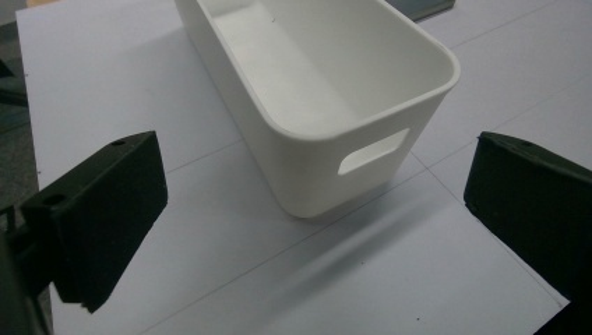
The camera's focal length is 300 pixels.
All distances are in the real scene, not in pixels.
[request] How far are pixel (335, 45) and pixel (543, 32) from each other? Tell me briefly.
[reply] Around 9.4 inches, point to point.
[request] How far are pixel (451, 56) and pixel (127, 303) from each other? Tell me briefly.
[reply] Around 8.5 inches, point to point.
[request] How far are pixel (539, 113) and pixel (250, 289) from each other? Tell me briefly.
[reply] Around 10.4 inches, point to point.
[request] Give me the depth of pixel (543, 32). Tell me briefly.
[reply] Maybe 12.0 inches.
